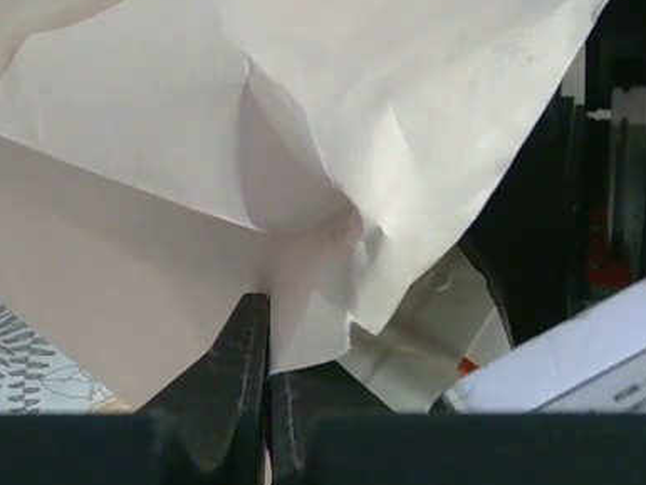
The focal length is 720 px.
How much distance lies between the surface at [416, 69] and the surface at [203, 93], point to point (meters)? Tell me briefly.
Between the surface at [416, 69] and the surface at [203, 93], the distance is 0.035 m.

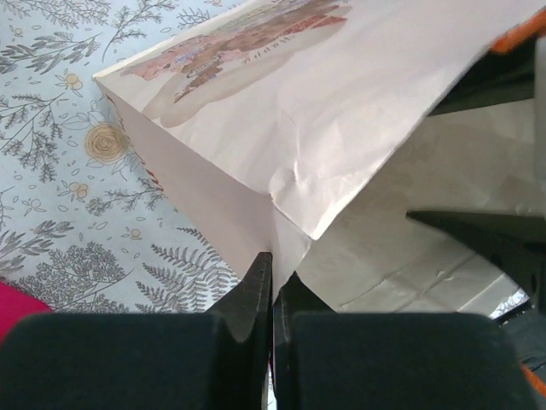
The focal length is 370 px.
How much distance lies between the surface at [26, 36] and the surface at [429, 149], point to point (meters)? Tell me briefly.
Between the surface at [26, 36] and the surface at [429, 149], the distance is 0.387 m.

